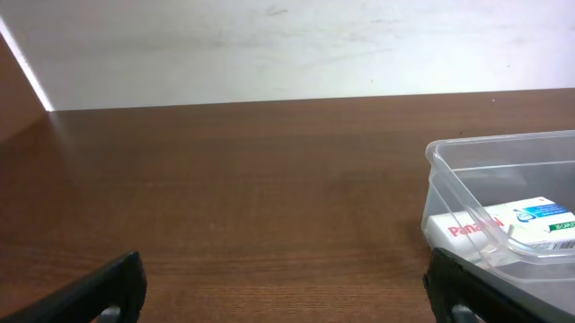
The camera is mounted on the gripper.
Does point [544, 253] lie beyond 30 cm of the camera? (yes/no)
no

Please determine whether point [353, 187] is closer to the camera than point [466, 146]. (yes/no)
no

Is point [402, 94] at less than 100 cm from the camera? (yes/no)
yes

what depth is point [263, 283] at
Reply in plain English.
The range from the camera to point [263, 283] is 26.9 cm.

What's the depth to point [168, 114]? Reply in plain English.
The camera sees point [168, 114] at a depth of 60.0 cm.

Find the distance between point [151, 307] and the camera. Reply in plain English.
Along the camera's viewing axis, point [151, 307] is 25.6 cm out.

